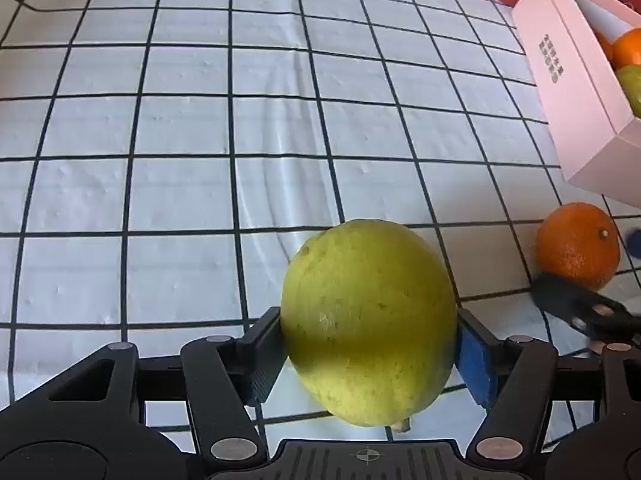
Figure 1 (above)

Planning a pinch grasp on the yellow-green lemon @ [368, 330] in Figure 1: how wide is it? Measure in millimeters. 51mm
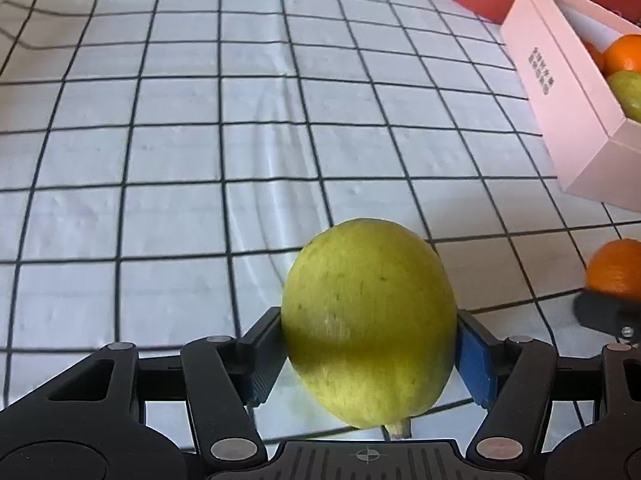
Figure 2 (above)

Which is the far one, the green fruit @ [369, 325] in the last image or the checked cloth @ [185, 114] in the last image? The checked cloth
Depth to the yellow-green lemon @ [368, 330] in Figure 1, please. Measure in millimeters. 117mm
